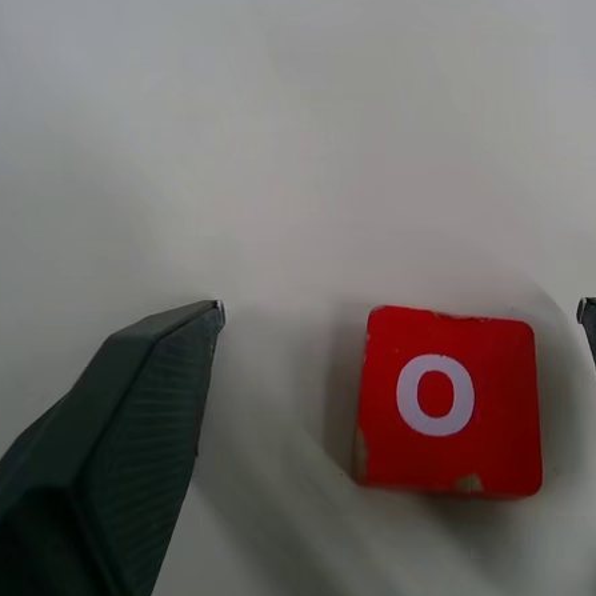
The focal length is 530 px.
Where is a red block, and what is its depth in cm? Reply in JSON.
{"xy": [448, 404], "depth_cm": 9.1}
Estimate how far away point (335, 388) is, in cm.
10.1
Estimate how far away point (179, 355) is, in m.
0.078
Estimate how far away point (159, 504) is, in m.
0.071
